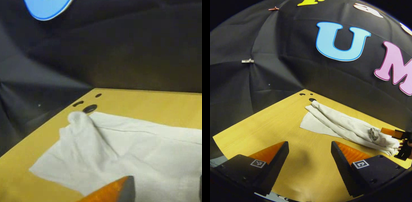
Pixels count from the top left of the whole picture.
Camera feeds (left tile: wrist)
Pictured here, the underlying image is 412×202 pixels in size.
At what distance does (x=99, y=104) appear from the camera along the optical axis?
60.5 cm

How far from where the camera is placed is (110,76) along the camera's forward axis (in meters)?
0.580

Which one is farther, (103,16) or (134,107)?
(134,107)

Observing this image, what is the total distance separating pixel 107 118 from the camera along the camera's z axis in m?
0.483

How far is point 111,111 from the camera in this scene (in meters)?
0.536

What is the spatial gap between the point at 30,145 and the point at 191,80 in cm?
51.9

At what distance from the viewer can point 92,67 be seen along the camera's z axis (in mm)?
585

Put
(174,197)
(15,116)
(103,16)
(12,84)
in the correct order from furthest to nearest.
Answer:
(15,116)
(12,84)
(103,16)
(174,197)

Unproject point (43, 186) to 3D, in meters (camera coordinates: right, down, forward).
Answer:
(-0.142, 0.205, 0.345)

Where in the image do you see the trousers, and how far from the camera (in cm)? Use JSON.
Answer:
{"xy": [194, 164], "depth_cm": 23.7}

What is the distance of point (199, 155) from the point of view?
24.8cm

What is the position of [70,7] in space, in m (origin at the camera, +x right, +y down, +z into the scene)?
(-0.104, -0.283, 0.438)

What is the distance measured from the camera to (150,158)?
0.971ft

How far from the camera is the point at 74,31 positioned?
497 millimetres

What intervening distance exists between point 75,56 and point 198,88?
39.0 centimetres

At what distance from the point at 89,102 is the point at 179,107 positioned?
0.332m

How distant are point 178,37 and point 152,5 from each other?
97 millimetres

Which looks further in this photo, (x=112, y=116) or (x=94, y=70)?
(x=94, y=70)
